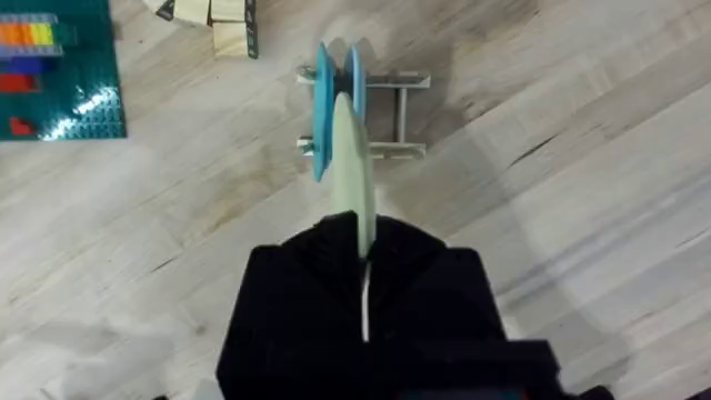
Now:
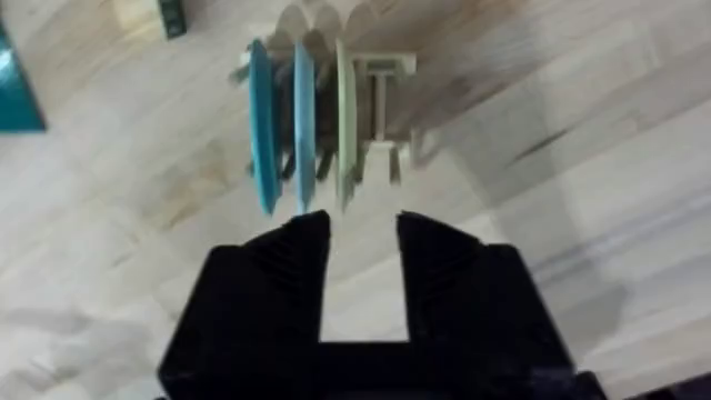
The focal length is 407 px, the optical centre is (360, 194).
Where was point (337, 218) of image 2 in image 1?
[363, 217]
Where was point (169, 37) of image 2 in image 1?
[247, 57]
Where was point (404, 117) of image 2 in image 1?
[422, 127]
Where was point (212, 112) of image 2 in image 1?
[268, 123]
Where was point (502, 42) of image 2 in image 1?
[495, 69]
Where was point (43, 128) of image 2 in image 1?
[125, 136]
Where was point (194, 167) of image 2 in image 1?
[246, 170]
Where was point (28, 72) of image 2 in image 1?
[124, 88]
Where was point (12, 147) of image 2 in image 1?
[91, 153]
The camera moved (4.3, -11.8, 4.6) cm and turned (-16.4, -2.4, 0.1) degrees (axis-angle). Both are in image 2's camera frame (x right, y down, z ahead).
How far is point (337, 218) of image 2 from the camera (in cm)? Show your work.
In image 1: (363, 217)
Lens distortion: small
Without the rotation = (363, 217) rotated by (16.4, 2.4, -0.1) degrees = (380, 99)
Parallax in y = 99 - 218 = -119 px
Pixels from centre = 99 - 194 = -95 px
Depth = (focal length * move down - pixels from centre * move ahead) / parallax = (407 * (-11.8) - (-95) * 4.6) / (-119) = (-4802.6 - (-437)) / (-119) = -4365.6 / (-119) = 36.7 cm
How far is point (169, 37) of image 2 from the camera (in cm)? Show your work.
In image 1: (247, 57)
Lens distortion: small
Without the rotation = (247, 57) rotated by (16.4, 2.4, -0.1) degrees = (249, -88)
Parallax in y = -88 - 37 = -125 px
Pixels from centre = -88 - 194 = -282 px
Depth = (focal length * move down - pixels from centre * move ahead) / parallax = (407 * (-11.8) - (-282) * 4.6) / (-125) = (-4802.6 - (-1297.2)) / (-125) = -3505.4 / (-125) = 28.0 cm
